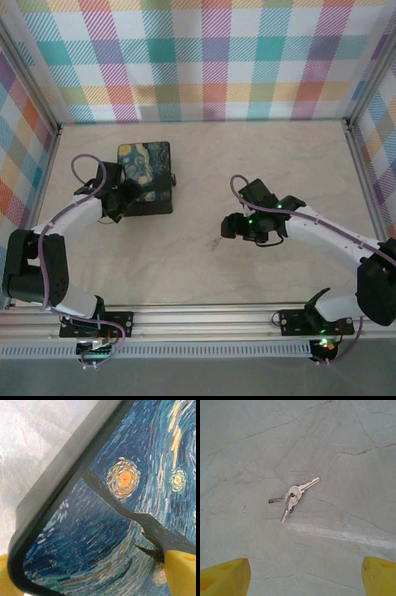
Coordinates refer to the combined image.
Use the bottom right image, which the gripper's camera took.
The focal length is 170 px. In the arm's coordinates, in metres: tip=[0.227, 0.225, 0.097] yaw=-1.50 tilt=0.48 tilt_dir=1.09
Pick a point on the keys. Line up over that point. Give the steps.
Keys: at (292, 496)
Spot straight below the gripper: (339, 520)
Gap right in the image ≈ -0.053 m
Gap up in the image ≈ 0.023 m
Image right, in the arm's axes = (cos(yaw), sin(yaw)) = (cos(-1.50), sin(-1.50)) = (0.071, -0.997)
Image up, in the arm's axes = (-sin(yaw), cos(yaw)) = (0.997, 0.071)
Move = gap right · image right + gap up · image up = -0.053 · (0.071, -0.997) + 0.023 · (0.997, 0.071) = (0.019, 0.054) m
New position = tip + move = (0.227, 0.225) + (0.019, 0.054) = (0.246, 0.279) m
Length of the move = √(0.019² + 0.054²) = 0.057 m
Already lined up (within 0.02 m)? 0.057 ≥ 0.02, so no
